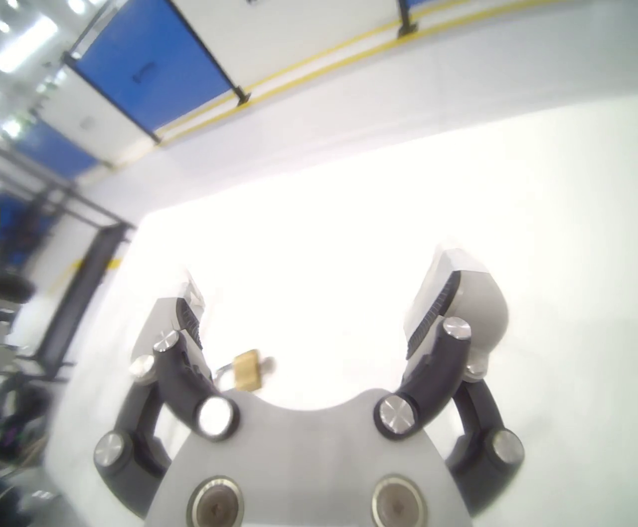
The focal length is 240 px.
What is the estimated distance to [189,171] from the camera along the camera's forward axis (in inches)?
84.23

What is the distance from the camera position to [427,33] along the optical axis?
1460 millimetres

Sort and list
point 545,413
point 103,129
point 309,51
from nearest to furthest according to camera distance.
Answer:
point 545,413
point 309,51
point 103,129

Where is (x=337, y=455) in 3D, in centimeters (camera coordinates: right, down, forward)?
(0.4, 4.4, 5.1)

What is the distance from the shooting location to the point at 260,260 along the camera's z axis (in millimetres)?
366

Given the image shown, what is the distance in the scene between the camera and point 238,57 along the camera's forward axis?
6.105 ft

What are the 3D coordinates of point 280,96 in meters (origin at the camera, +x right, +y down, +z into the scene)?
(-0.302, -1.303, 1.956)

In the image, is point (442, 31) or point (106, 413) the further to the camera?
point (442, 31)

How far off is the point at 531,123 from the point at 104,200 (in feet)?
13.535

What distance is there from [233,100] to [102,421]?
101.82 inches

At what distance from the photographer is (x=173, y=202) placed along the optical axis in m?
2.032

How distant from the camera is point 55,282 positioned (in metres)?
2.643

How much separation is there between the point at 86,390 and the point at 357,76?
2002 mm

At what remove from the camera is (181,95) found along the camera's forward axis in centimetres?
222.8

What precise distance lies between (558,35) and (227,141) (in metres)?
2.231

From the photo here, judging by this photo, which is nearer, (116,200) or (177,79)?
(177,79)

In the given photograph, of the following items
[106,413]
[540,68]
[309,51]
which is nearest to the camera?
[106,413]

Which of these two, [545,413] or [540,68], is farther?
[540,68]

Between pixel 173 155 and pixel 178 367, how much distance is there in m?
3.012

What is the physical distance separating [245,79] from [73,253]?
2.873 m

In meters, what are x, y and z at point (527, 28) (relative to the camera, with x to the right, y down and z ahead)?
(1.122, -1.198, 1.132)

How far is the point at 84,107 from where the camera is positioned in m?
2.456

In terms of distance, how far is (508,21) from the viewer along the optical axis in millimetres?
1212
